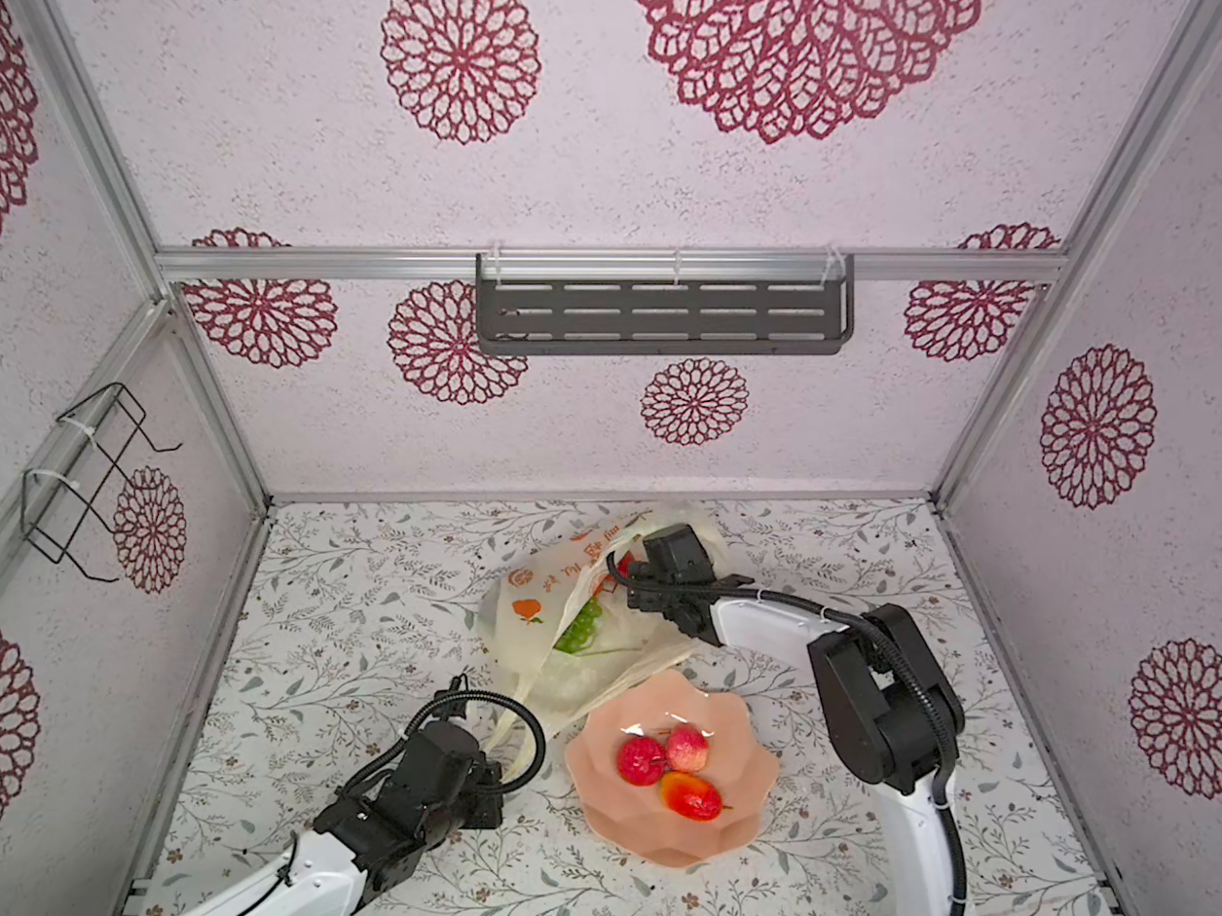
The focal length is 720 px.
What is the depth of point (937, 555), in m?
1.164
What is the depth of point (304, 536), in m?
1.183
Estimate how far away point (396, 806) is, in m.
0.660
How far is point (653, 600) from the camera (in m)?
0.980
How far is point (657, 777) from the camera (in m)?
0.890
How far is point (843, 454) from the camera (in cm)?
123.1
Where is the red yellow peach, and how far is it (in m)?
(689, 749), 0.885 m
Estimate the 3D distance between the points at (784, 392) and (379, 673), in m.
0.744
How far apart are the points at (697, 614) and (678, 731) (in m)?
0.182
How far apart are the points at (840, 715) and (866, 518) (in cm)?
70.4
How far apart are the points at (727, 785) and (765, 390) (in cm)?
60.4
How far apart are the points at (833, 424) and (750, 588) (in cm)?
53.5
